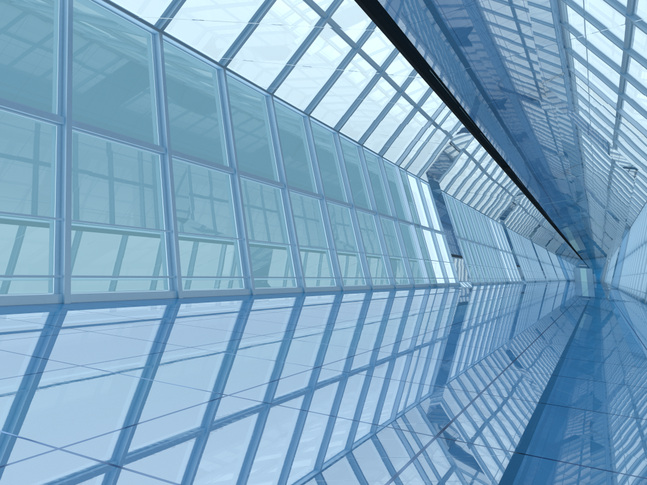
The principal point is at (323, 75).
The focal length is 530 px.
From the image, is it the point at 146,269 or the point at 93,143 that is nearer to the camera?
the point at 146,269

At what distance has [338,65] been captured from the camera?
9213 millimetres

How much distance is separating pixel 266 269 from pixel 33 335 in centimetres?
3443

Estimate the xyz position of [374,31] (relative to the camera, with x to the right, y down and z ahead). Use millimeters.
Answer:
(683, -591, 7181)

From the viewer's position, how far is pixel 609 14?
288 inches

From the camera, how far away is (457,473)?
176 cm

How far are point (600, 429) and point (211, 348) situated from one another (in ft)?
8.23

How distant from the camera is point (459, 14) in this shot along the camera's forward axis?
22.3ft

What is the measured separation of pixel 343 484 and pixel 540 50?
7470 mm

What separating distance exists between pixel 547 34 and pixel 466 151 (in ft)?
24.0

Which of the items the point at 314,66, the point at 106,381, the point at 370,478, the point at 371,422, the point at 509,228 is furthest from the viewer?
the point at 509,228

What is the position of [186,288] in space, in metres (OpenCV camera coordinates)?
(-10.51, 16.30, 40.92)

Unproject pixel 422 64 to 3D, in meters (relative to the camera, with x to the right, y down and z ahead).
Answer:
(1.56, -0.19, 8.46)

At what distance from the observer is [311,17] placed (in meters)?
7.22

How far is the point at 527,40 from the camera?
25.5ft

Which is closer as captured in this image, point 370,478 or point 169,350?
point 370,478

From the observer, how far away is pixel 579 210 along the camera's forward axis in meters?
27.2

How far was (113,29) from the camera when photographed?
179 ft

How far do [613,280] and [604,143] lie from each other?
21.0ft

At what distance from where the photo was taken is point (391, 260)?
33.8 meters

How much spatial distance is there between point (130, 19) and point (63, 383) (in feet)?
24.7

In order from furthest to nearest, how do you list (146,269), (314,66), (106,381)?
(146,269), (314,66), (106,381)

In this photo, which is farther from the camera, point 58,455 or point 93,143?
point 93,143
